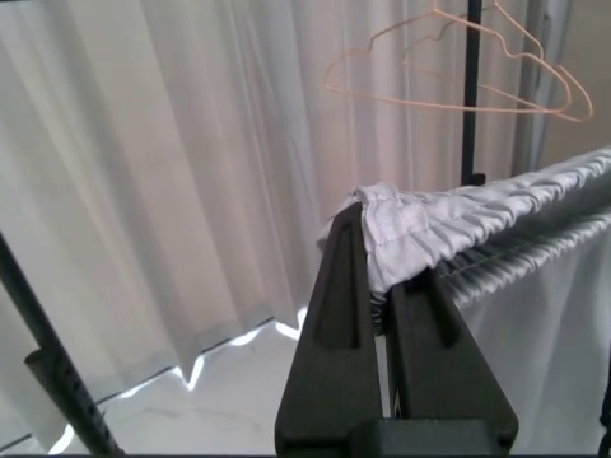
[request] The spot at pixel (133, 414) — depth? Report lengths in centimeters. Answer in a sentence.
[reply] Relative to the camera, the spot at pixel (133, 414) sits at a depth of 133 cm.
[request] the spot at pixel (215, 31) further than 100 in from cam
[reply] No
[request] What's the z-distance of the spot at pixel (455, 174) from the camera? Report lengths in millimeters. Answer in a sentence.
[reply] The estimated depth of the spot at pixel (455, 174) from the camera is 1696 mm.
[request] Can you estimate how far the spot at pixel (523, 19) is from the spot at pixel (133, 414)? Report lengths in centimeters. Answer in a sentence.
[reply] The Euclidean distance from the spot at pixel (133, 414) to the spot at pixel (523, 19) measures 199 cm.
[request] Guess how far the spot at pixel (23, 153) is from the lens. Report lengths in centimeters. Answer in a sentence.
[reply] The spot at pixel (23, 153) is at a depth of 101 cm.
